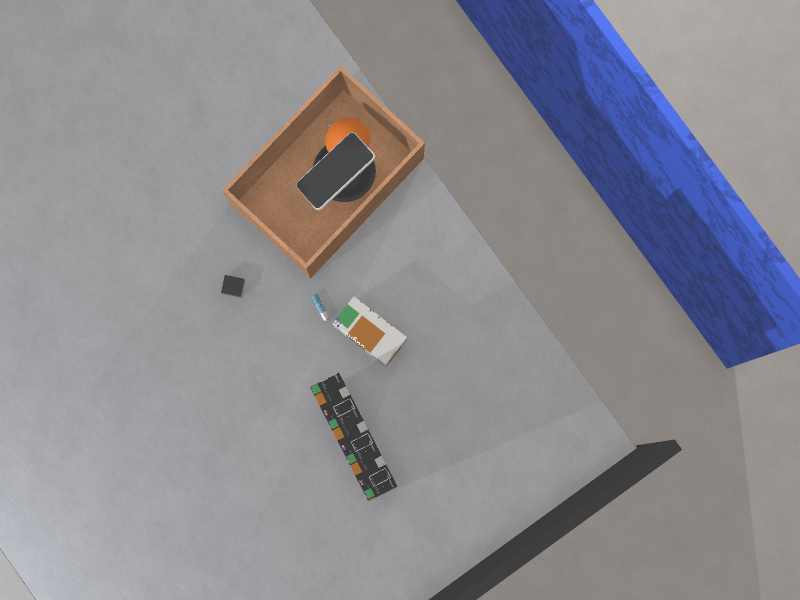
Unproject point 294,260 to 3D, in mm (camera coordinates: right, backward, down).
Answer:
(-186, -3514, -70)

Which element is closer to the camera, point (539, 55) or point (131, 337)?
point (131, 337)

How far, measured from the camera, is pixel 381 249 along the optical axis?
3612mm

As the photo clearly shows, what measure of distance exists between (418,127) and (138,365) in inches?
43.48

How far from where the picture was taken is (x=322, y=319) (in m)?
3.591

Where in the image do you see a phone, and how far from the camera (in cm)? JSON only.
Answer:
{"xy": [335, 171], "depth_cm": 349.5}

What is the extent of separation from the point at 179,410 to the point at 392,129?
2.076ft

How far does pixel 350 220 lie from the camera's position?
344.5 centimetres

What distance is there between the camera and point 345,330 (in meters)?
3.521

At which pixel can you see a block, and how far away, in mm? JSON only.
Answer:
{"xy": [233, 286], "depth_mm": 3576}

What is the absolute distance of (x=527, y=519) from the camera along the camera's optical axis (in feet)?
11.706

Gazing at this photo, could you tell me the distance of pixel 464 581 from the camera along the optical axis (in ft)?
11.041

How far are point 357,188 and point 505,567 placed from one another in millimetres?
820

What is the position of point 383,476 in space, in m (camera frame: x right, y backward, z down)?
(-0.027, -3.258, 0.288)

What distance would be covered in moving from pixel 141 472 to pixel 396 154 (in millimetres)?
735

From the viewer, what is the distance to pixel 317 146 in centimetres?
362.6

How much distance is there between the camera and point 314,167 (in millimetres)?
3508

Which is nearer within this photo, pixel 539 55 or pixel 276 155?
pixel 276 155

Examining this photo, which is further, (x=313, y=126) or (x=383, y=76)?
(x=383, y=76)
